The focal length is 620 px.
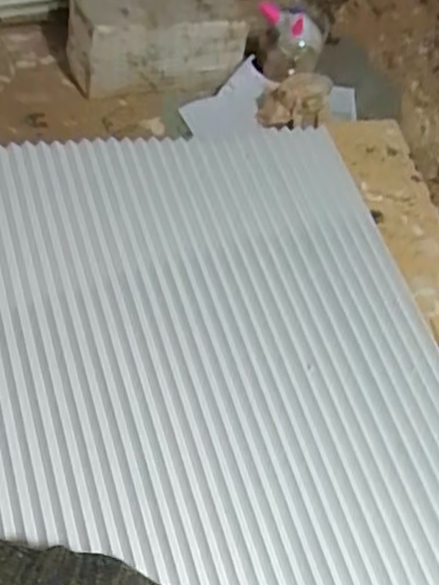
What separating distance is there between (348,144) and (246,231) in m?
0.262

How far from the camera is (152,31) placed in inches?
36.03

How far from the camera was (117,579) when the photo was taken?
357 millimetres

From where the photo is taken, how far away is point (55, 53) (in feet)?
3.226

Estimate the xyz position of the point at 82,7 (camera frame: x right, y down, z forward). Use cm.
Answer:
(-18.9, -35.3, 92.2)

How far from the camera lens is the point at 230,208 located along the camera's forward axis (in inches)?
27.51

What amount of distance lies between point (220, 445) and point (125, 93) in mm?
583

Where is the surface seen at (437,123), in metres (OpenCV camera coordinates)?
(0.300, -0.220, 1.056)

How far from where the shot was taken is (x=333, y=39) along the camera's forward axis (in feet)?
3.699

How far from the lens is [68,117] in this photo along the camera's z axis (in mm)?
888

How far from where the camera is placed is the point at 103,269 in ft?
2.062

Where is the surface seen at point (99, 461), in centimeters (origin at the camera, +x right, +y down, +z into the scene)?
(-10.6, 14.9, 52.7)

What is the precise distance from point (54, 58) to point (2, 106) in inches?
5.00

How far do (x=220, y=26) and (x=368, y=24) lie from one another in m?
0.327

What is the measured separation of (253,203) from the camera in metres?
0.705

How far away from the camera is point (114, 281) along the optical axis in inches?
24.72
